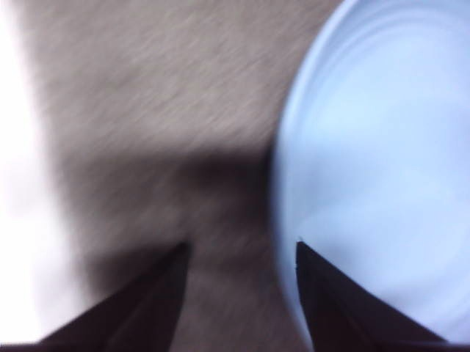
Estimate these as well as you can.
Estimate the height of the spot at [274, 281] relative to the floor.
Around 0.0 centimeters
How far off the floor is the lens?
Around 11.7 centimeters
